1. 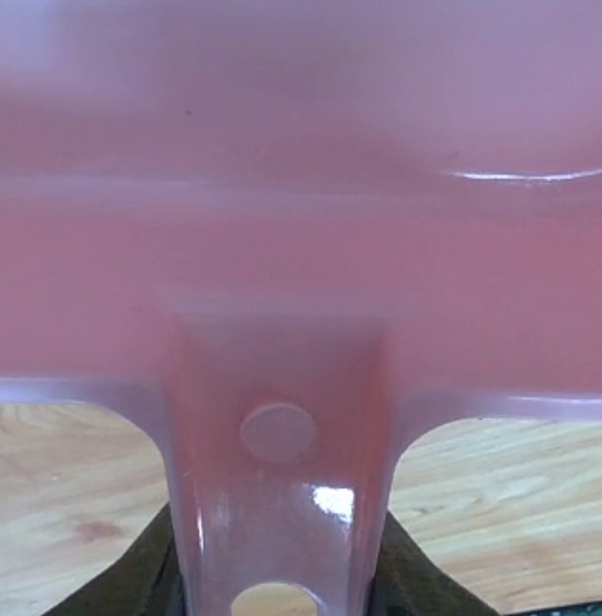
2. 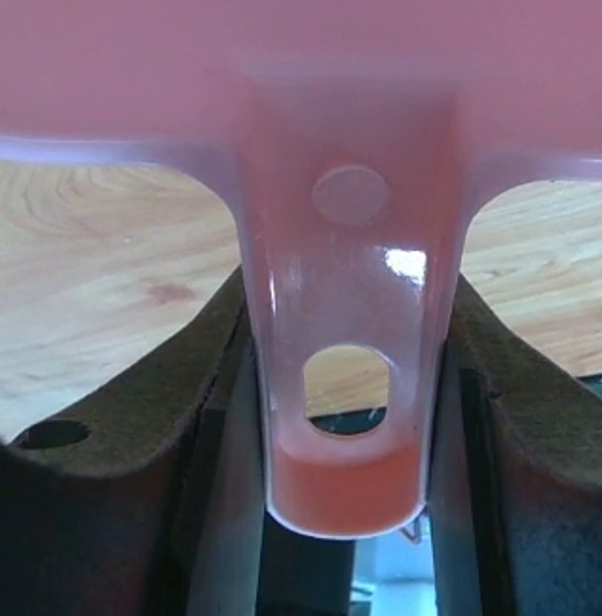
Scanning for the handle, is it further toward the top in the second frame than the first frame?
Yes
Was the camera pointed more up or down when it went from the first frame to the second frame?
Down
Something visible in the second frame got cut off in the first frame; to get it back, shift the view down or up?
Down
